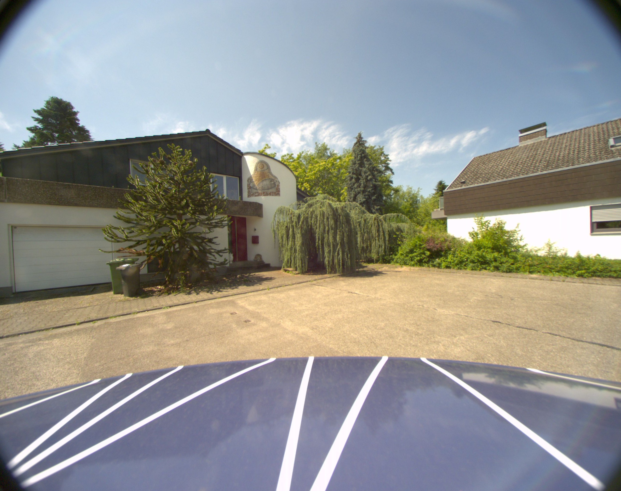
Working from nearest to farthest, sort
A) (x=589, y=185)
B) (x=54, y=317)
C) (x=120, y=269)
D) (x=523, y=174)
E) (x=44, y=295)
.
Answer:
1. (x=54, y=317)
2. (x=120, y=269)
3. (x=44, y=295)
4. (x=589, y=185)
5. (x=523, y=174)

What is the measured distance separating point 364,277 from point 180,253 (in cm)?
707

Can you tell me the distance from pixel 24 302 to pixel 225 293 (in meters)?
5.65

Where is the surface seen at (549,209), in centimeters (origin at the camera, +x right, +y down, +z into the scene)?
(1057, -171, 972)

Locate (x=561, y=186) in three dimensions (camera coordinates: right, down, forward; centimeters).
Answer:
(1067, -263, 933)

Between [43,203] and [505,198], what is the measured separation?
728 inches

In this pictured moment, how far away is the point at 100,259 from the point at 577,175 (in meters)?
18.9

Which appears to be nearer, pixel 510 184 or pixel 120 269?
pixel 120 269

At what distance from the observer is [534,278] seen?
7000 millimetres

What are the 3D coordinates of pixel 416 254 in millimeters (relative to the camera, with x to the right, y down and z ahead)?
(5235, 302, 10875)

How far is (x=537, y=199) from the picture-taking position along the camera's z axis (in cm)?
989

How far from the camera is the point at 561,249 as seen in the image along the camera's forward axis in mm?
9496

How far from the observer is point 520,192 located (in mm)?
10310

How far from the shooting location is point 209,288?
8.05 meters

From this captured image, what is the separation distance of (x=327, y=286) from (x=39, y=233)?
954 centimetres

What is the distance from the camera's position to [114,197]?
26.2 feet

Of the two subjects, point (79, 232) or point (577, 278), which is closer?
point (577, 278)

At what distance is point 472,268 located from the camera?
8.98m

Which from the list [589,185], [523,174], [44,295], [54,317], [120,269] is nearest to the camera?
[54,317]

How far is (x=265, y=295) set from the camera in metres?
6.91

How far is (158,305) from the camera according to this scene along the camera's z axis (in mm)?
6023

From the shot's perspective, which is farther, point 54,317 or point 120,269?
point 120,269

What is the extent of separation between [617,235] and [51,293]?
20470mm
